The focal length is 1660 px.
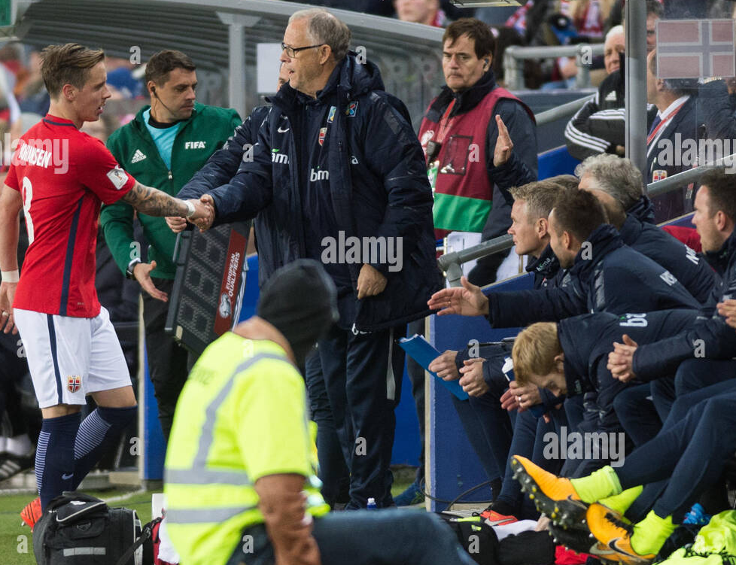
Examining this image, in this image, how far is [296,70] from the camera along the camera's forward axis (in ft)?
23.5

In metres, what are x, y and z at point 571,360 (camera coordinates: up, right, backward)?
(-0.32, 0.82, -6.74)

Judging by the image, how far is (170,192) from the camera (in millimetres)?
7959

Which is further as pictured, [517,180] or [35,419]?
[35,419]

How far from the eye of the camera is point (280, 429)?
4096 mm

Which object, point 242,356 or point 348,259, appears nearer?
point 242,356

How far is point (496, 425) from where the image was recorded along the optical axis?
742 cm

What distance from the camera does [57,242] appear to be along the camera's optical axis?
6.91 m

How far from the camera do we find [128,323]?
9768 mm

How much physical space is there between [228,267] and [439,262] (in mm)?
980

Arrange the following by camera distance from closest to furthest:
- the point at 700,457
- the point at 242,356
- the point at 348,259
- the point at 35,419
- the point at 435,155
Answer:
the point at 242,356 → the point at 700,457 → the point at 348,259 → the point at 435,155 → the point at 35,419

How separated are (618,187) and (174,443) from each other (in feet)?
11.2

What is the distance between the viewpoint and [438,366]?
294 inches

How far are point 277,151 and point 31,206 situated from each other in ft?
3.55

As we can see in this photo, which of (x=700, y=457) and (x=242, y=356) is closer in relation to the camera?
(x=242, y=356)

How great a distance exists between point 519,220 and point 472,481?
1370 mm

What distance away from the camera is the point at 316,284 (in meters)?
4.36

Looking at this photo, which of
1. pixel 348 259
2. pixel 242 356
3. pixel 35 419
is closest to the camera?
pixel 242 356

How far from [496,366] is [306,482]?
3.08m

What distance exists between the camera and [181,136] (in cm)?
799

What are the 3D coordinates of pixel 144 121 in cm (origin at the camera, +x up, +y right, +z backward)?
(78, -108, -806)

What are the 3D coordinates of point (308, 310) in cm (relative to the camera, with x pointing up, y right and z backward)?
(-7, -16, -434)

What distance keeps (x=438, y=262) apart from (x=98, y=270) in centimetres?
295
